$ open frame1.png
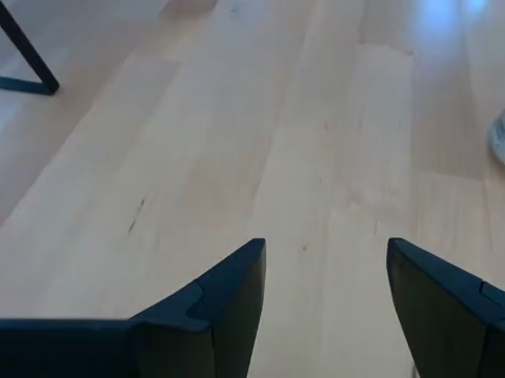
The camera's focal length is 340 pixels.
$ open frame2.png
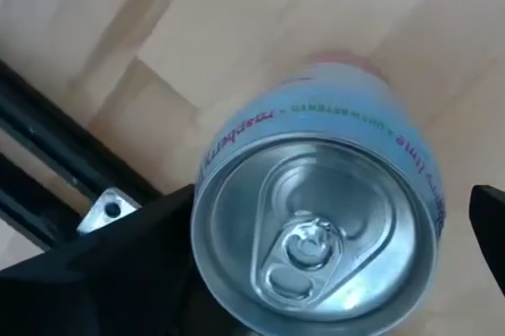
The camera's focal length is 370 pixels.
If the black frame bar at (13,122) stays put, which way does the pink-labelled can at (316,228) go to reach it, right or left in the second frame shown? left
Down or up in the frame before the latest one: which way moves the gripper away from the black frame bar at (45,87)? down
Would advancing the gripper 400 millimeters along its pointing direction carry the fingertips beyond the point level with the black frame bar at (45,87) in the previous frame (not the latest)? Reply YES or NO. YES
